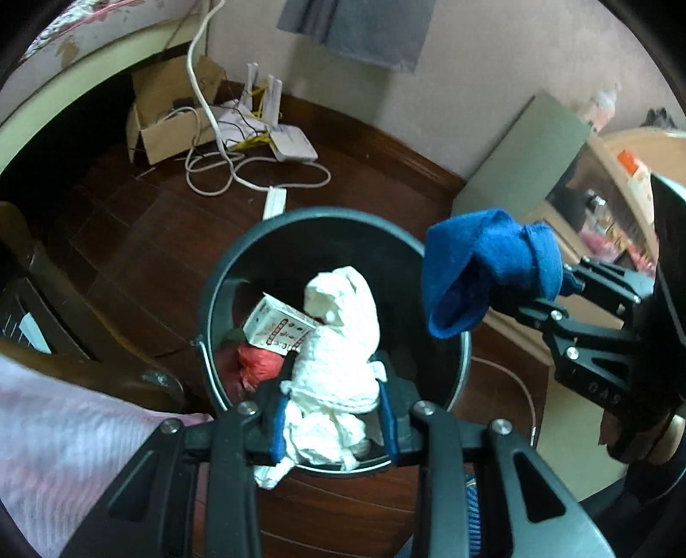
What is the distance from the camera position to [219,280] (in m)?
0.198

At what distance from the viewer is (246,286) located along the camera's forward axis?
0.261 meters

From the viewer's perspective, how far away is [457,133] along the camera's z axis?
1.788 ft

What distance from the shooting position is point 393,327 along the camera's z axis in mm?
349

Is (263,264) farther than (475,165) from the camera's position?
No

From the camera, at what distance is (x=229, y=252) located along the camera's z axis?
21.0 centimetres

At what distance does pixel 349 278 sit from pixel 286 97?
80.1cm

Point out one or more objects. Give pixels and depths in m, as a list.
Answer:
- crumpled white tissue wad [339, 343]: 0.101 m
- small white carton [274, 322]: 0.279 m
- blue knitted cloth [484, 267]: 0.122 m
- open cardboard box [172, 107]: 0.542 m
- white router [290, 142]: 0.575 m
- round black trash bin [240, 274]: 0.236 m

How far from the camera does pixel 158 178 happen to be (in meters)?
0.494

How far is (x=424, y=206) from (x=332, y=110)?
390 mm

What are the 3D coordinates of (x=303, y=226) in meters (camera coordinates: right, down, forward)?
(-0.031, -0.065, 0.250)

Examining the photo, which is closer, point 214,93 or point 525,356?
point 214,93

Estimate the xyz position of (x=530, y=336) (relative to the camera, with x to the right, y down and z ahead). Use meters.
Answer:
(0.495, 0.109, 0.526)

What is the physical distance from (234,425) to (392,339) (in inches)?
12.11

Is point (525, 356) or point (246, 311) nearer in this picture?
point (246, 311)

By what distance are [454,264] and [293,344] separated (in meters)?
0.232

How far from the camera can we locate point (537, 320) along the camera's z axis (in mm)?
112

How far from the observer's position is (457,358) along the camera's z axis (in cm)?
22.2
